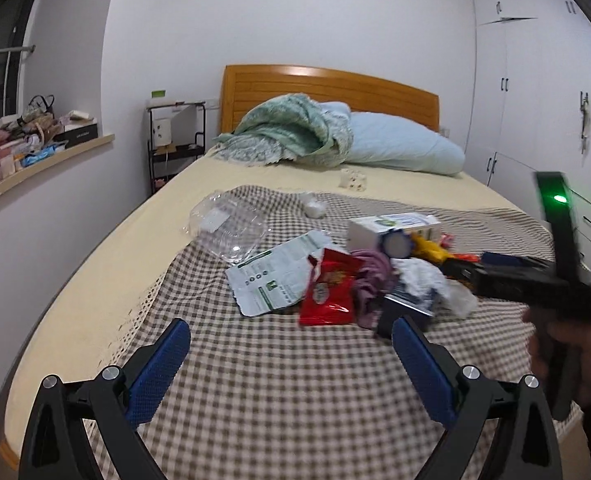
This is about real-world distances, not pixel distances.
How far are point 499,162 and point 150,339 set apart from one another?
7.809 feet

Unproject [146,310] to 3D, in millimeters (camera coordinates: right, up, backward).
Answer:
(-197, -92, -284)

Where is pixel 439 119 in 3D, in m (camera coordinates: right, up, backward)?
(1.289, 1.085, -1.805)

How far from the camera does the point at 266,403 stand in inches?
7.94

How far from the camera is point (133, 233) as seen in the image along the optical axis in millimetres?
459

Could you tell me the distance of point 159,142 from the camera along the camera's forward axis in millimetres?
1388

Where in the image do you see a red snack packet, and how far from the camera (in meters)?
(328, 290), 0.302 meters

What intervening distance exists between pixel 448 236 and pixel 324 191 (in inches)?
15.74

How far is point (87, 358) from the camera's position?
198mm

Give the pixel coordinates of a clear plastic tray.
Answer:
(227, 228)

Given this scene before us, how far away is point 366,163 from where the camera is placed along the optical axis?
48.00 inches

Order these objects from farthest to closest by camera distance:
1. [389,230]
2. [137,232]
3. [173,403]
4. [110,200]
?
[110,200] > [137,232] > [389,230] > [173,403]

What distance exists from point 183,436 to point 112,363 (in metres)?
0.122

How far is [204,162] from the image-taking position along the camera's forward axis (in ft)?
3.396

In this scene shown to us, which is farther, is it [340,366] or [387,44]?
[387,44]

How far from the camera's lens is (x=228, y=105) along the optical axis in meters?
1.580

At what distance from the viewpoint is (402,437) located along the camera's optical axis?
0.168 meters

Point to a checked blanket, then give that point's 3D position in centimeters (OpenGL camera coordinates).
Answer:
(277, 405), at (-1.7, -15.6, -20.2)

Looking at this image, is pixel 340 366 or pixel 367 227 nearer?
pixel 340 366

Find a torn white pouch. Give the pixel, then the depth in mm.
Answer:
(275, 273), 356 mm

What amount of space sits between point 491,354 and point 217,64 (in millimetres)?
2082
